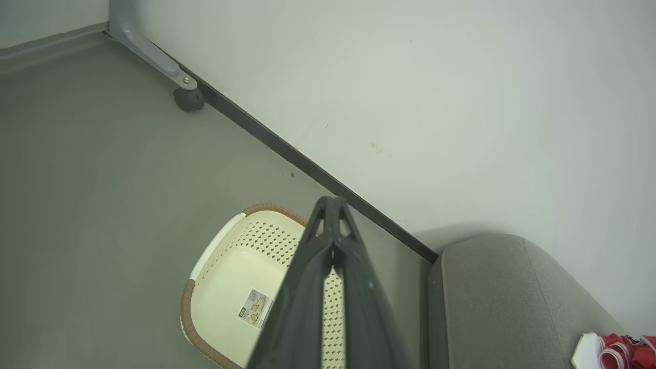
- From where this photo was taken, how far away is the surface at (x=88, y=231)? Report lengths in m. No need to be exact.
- Roughly 0.38 m from the viewpoint.
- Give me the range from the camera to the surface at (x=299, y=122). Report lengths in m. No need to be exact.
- 0.62 m from the camera.
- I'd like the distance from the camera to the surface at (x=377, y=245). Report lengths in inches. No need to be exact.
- 30 in, roughly.
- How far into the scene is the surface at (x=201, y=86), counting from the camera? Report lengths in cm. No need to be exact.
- The surface at (x=201, y=86) sits about 60 cm away.
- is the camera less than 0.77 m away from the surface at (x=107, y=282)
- yes
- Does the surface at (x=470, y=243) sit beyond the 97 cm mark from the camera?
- no
